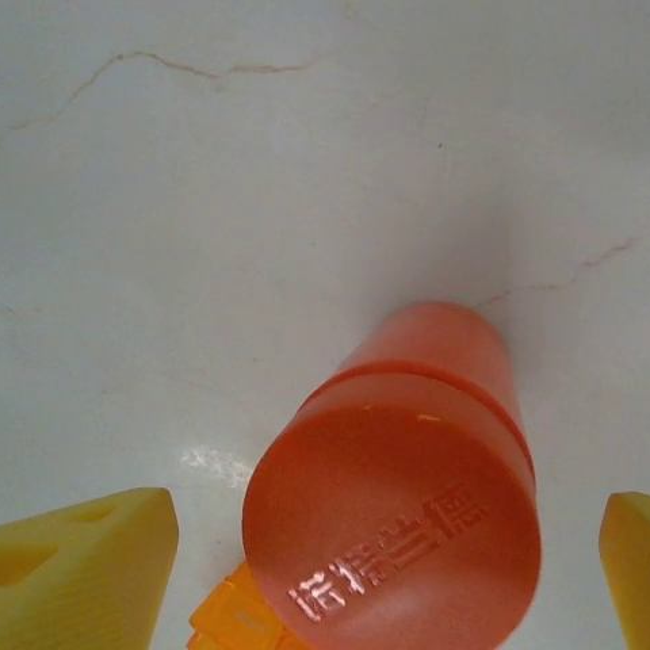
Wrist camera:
Looking at this photo, what's the depth of the orange bottle at (390, 528)? Use cm. Just the number.
8.5
